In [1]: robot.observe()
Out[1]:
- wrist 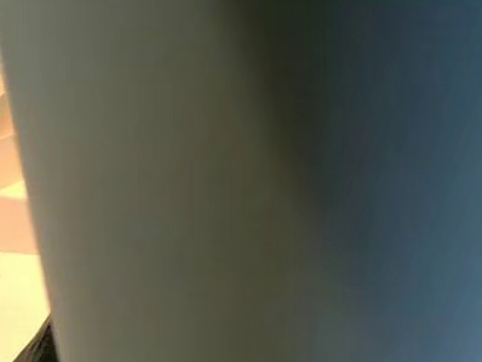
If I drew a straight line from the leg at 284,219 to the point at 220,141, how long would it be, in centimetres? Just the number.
1.0
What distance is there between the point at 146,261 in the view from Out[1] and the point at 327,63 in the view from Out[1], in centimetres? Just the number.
2.7
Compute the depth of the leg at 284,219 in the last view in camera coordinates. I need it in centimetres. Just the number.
5.0
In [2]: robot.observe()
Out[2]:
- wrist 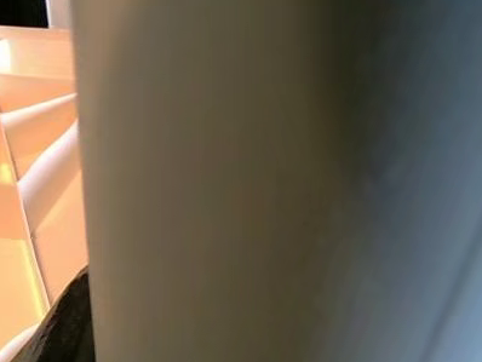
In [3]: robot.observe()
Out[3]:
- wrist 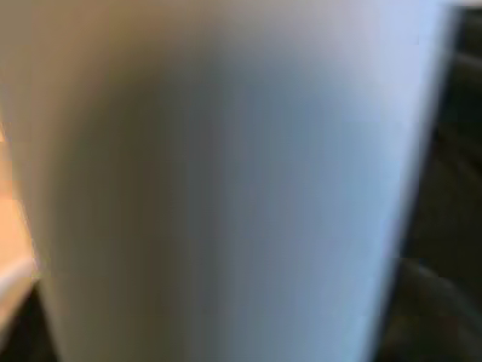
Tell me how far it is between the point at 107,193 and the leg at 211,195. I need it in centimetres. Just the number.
1.2
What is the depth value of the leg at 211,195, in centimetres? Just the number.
5.1
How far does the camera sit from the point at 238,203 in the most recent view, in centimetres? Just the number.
5.2
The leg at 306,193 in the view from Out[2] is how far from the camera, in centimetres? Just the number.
4.2
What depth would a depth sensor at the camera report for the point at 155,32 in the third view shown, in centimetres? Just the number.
4.6
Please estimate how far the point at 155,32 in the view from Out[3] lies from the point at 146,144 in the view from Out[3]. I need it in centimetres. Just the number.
1.1
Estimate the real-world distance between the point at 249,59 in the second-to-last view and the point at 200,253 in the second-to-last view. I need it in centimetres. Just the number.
1.8
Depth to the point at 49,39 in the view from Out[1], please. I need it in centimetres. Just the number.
4.2
